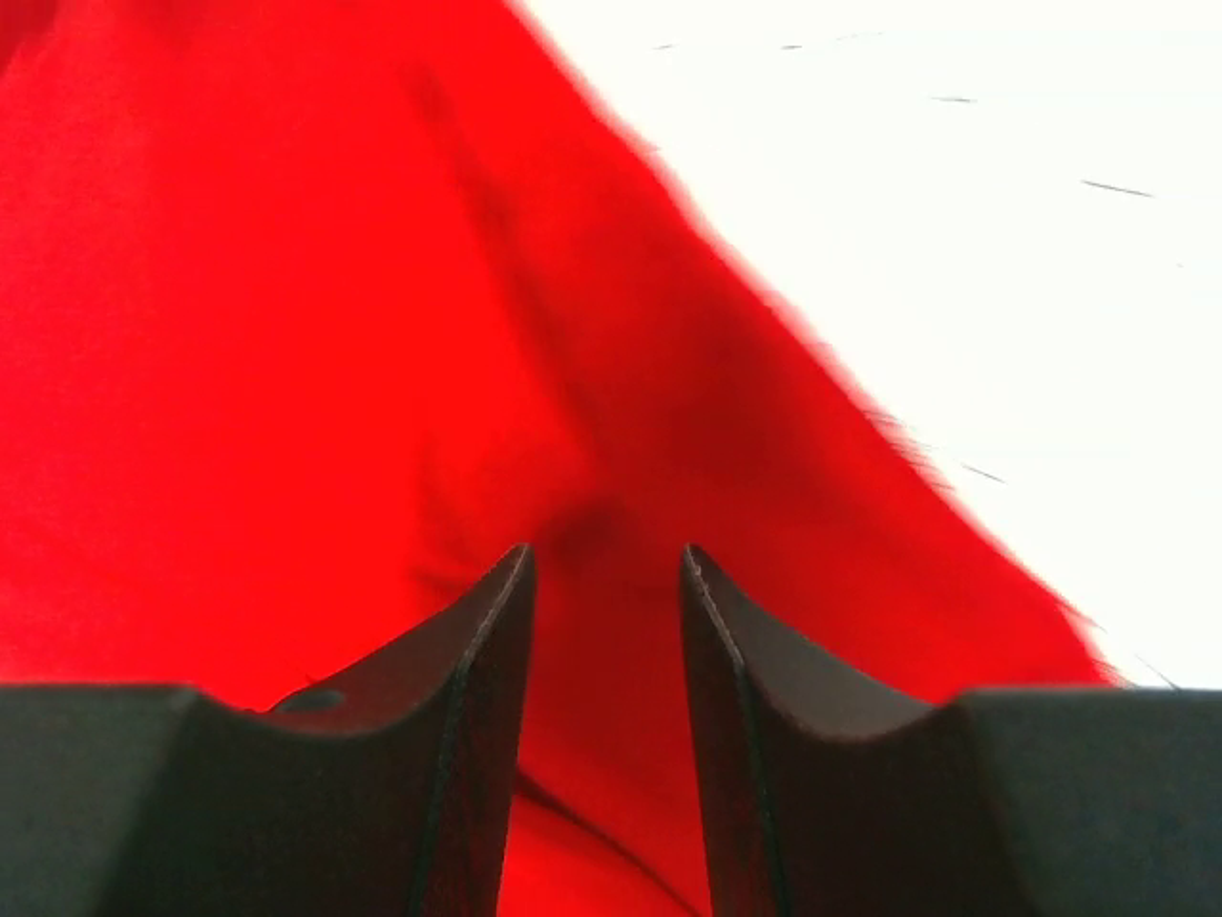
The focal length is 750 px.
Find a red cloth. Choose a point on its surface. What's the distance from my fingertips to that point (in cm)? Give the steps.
Where the fingertips would meet: pixel (604, 563), depth ≈ 14.9 cm
Red cloth: pixel (363, 319), depth ≈ 17.6 cm
Forward = object depth − fingertip depth = 17.6 − 14.9 = 2.7 cm
Right of the fingertips ≈ -5.7 cm
Down from the fingertips ≈ -5.4 cm
Straight-line distance = √(forward² + right² + down²) = √(2.7² + (-5.7)² + (-5.4)²) = 8.3 cm
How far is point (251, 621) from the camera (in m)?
0.192
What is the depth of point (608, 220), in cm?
15.9
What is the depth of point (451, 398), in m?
0.172
